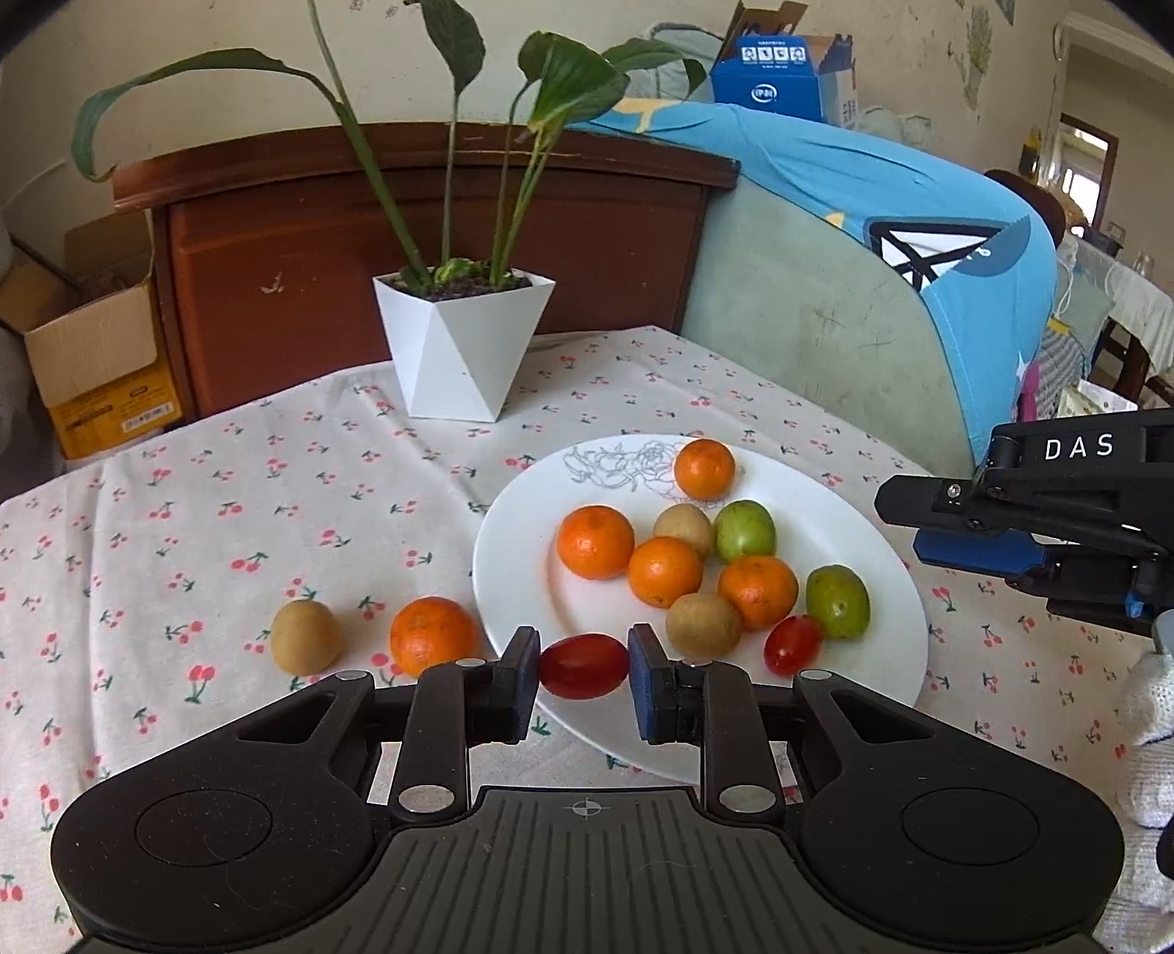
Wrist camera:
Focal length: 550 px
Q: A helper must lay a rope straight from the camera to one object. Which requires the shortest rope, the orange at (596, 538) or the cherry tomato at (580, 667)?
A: the cherry tomato
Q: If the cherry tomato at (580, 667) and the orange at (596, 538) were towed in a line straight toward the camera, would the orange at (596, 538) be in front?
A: no
